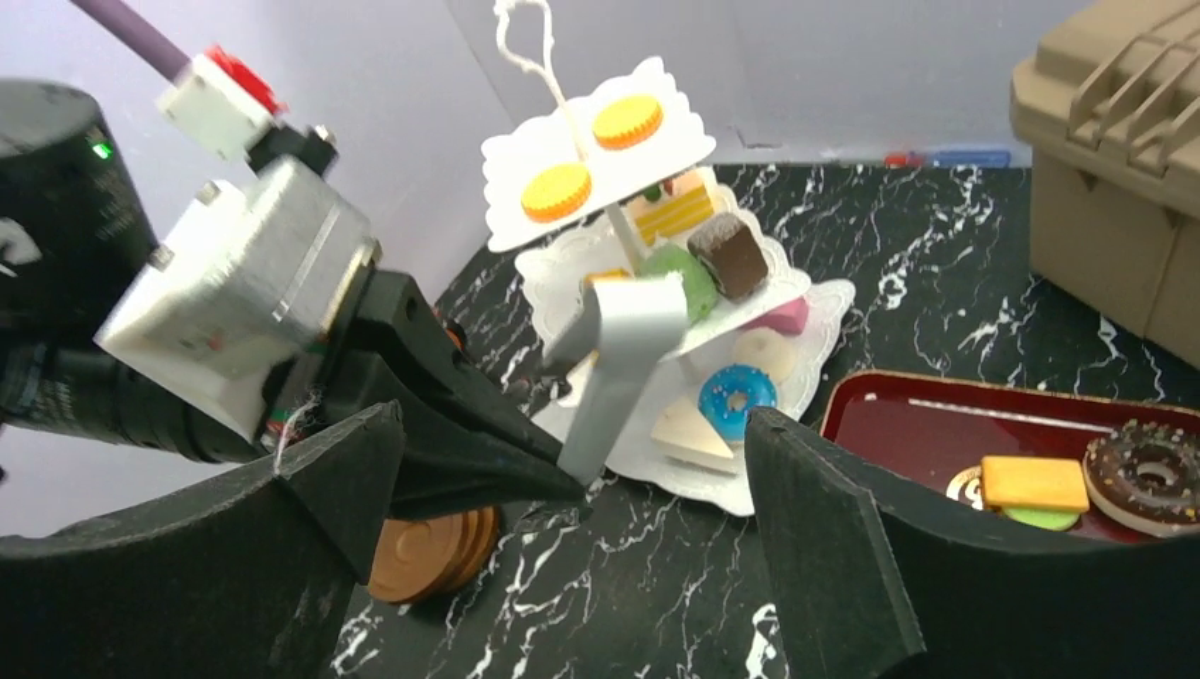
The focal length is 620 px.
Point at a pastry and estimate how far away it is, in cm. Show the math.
Location: (722, 244)
Opposite edges: (706, 220), (755, 289)
Size in the image = sqrt((755 - 706)**2 + (289 - 220)**2) = 85 px
True size ~ 6.1 cm
Depth = focal length * true size / size in the image = 620 * 6.1 / 85 = 44.5 cm
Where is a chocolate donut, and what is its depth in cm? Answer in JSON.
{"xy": [1139, 463], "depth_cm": 37.0}
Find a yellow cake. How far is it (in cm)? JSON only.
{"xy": [668, 215], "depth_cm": 50.6}
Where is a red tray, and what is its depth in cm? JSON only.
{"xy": [914, 423], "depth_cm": 47.1}
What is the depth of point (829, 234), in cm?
63.9
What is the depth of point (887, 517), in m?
0.078
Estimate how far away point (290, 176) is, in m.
0.137
